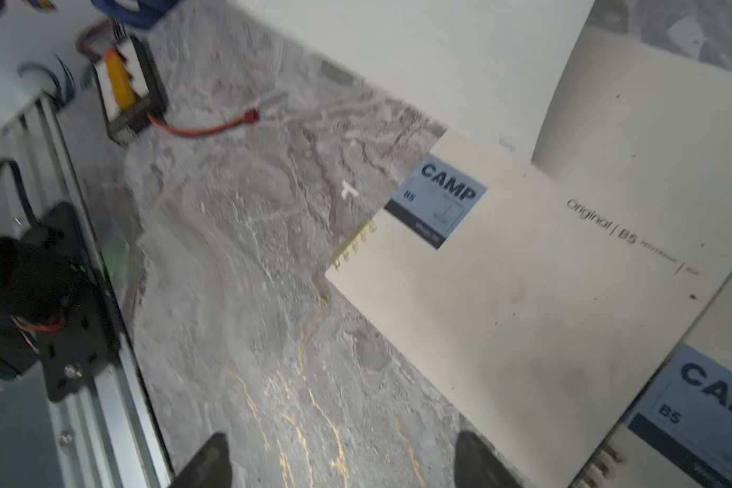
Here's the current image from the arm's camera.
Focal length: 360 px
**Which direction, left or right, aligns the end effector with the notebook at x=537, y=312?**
Should be right.

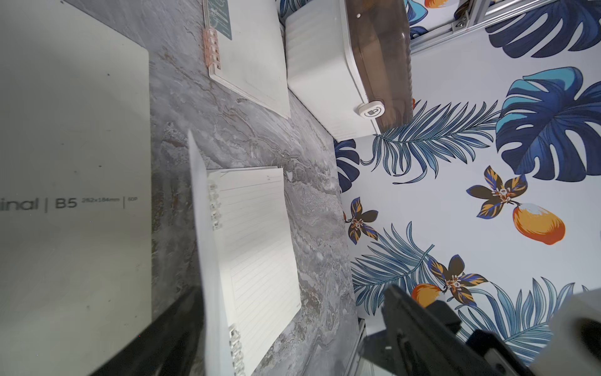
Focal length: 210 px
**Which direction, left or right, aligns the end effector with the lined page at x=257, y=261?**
Should be left.

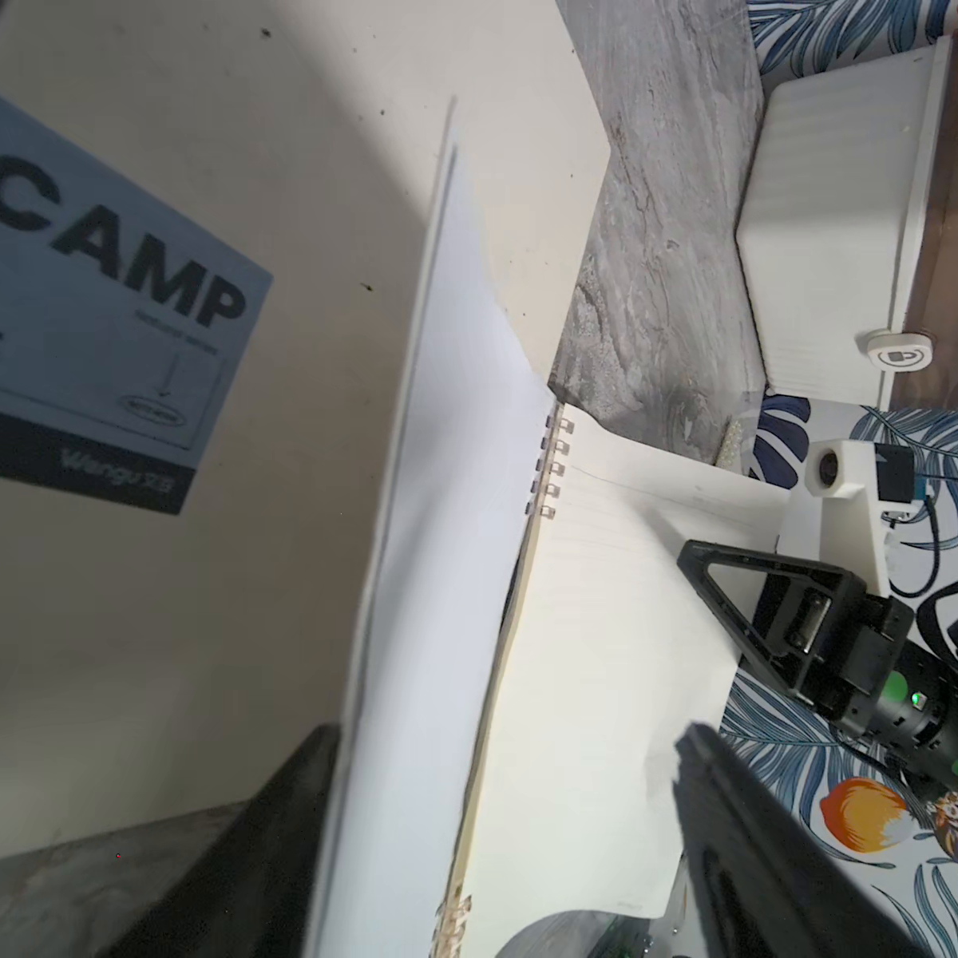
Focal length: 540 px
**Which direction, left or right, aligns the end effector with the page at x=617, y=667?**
Should be right.

